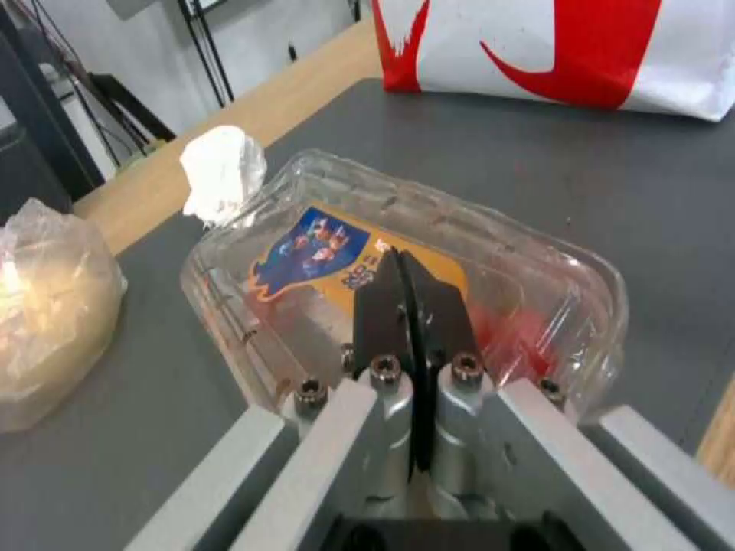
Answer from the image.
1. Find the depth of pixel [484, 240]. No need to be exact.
Its depth is about 0.21 meters.
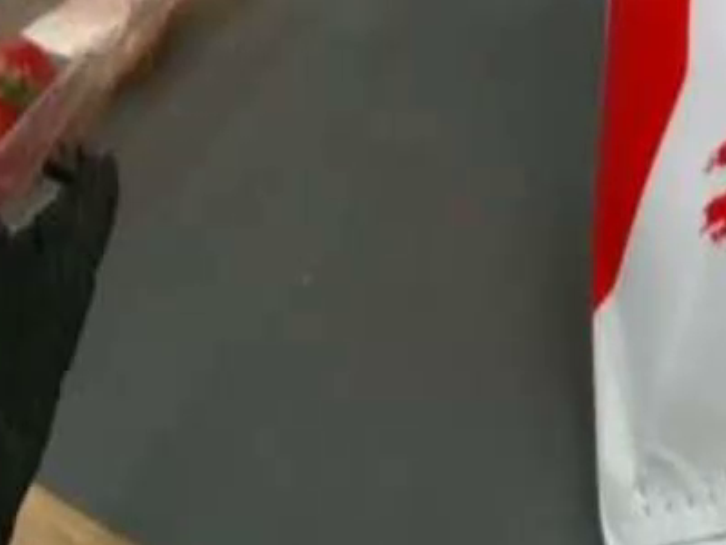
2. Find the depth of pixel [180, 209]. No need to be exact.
Its depth is about 0.26 meters.
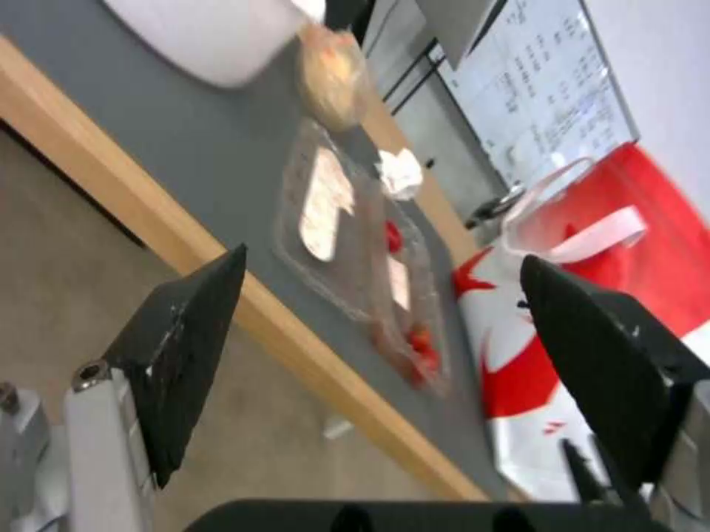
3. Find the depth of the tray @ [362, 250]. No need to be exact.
Its depth is about 0.39 meters.
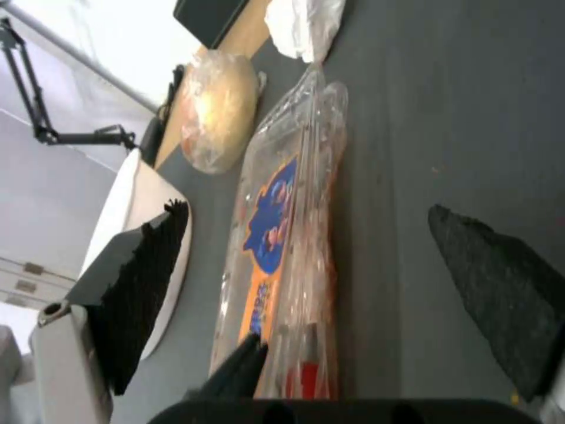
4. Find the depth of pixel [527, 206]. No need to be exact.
Its depth is about 0.12 meters.
